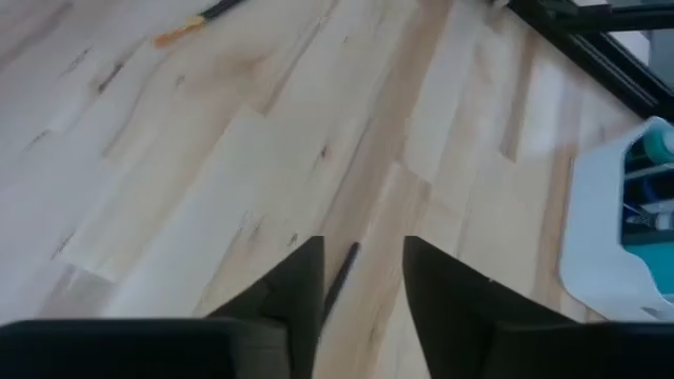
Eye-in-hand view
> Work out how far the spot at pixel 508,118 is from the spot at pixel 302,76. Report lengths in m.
approximately 0.237 m
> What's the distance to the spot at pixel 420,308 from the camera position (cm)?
approximately 9.0 cm
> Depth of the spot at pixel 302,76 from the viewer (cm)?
approximately 28.7 cm
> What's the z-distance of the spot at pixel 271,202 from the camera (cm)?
approximately 24.8 cm
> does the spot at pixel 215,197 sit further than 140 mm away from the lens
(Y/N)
Y
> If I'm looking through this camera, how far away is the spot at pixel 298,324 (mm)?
approximately 62 mm
